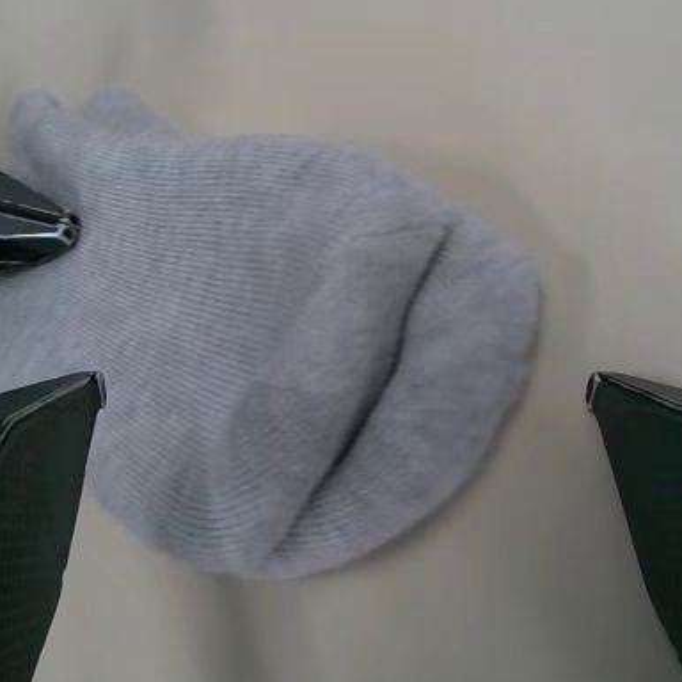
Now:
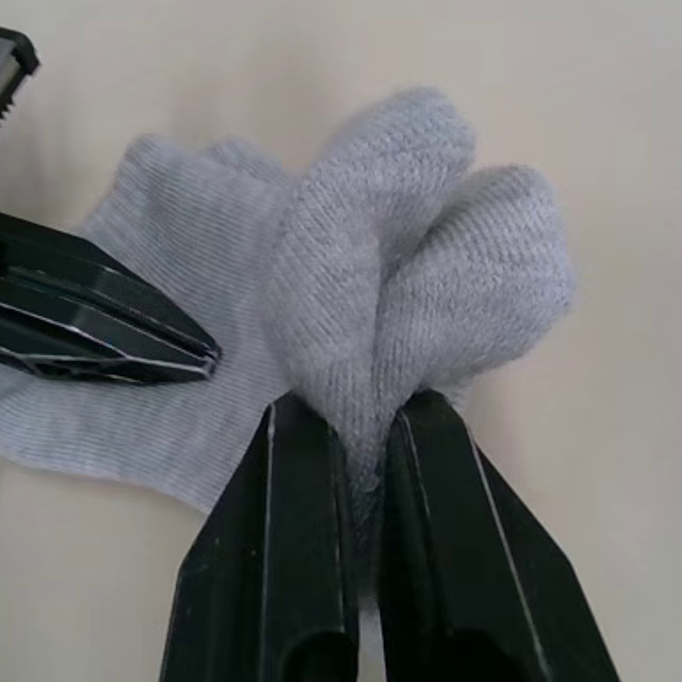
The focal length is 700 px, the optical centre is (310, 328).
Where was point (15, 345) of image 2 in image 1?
moved
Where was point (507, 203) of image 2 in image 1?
moved
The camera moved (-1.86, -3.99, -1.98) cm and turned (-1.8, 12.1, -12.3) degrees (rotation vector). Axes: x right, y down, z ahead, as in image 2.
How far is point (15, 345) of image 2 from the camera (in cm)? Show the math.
Same point in image 1: it moved, so can't triangulate
Estimated depth ≈ 14.6 cm
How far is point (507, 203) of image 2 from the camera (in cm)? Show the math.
Same point in image 1: it moved, so can't triangulate
Estimated depth ≈ 8.7 cm
